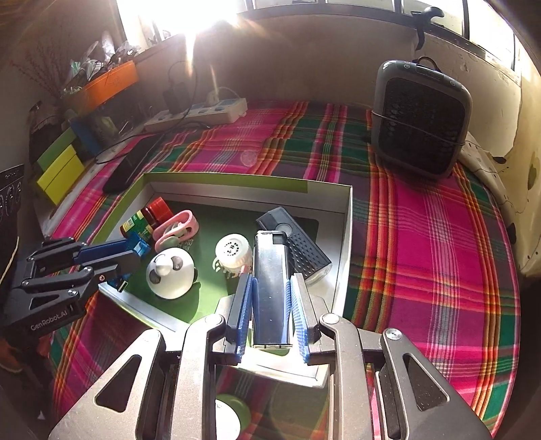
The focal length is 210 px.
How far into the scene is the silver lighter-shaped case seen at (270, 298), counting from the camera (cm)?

Estimated at 10.8 cm.

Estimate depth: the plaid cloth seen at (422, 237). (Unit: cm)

Depth: 15.7 cm.

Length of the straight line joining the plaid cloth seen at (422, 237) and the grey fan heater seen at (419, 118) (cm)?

Best guess: 12.4 cm.

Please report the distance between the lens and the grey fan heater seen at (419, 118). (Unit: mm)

It's about 153 mm away.

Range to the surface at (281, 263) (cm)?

That's 11.9 cm.

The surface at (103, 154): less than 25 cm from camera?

No.

